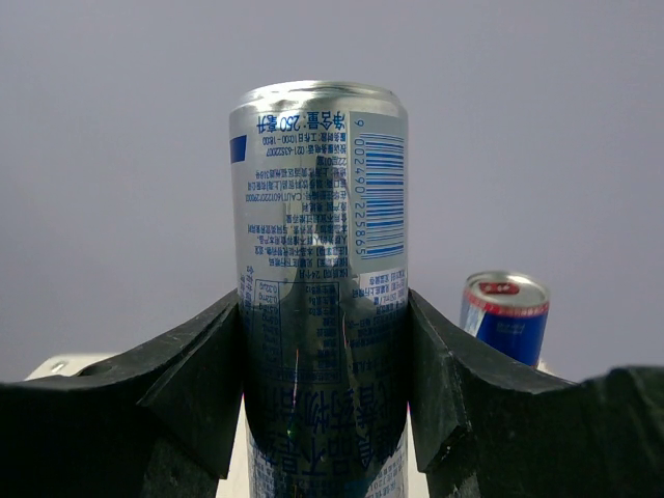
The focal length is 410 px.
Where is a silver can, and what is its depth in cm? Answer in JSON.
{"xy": [319, 147], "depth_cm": 10.1}
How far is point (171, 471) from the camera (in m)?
0.078
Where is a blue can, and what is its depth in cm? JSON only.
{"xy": [505, 303], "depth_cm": 25.2}
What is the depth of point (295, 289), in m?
0.103
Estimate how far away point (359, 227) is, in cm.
10.6
